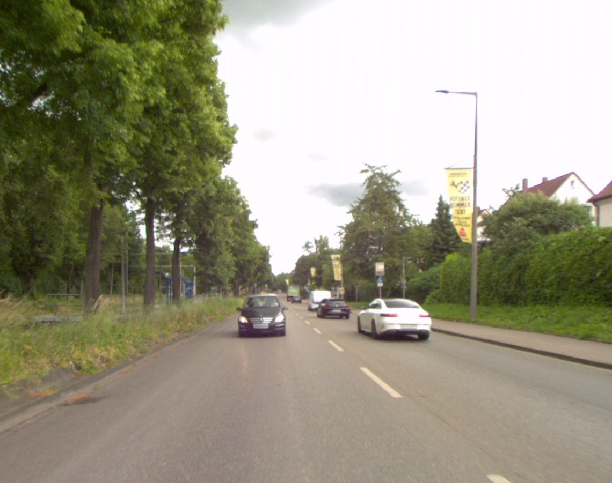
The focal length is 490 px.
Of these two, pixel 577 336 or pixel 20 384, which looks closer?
pixel 20 384

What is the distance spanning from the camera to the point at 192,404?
23.6ft

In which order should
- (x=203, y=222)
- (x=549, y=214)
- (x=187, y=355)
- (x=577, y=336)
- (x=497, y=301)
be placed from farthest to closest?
(x=203, y=222) → (x=497, y=301) → (x=549, y=214) → (x=577, y=336) → (x=187, y=355)

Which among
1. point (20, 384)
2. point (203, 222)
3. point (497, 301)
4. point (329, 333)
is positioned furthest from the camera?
point (203, 222)

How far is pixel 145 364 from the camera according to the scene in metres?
11.5

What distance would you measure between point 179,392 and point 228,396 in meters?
0.97

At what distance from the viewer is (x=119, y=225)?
2120 inches

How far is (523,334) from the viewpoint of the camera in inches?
719

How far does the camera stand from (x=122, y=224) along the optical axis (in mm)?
62501

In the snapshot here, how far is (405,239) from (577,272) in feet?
91.1

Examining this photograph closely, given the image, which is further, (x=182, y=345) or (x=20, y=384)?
(x=182, y=345)

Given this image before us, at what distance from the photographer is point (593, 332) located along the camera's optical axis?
50.8ft

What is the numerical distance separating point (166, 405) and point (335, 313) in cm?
2265

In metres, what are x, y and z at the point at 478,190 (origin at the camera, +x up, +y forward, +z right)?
(2.28, 24.46, 8.06)

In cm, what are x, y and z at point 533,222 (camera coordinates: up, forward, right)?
(75, 2446, 1065)

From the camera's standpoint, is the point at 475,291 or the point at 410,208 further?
the point at 410,208

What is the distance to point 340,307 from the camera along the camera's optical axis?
29556 mm

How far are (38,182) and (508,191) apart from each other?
28612mm

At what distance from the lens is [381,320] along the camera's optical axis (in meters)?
15.7

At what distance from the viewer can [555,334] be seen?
16.7 m

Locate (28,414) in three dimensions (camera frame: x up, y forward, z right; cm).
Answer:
(-234, 610, -378)

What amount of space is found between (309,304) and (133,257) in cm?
3190

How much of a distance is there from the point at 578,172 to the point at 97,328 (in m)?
45.8
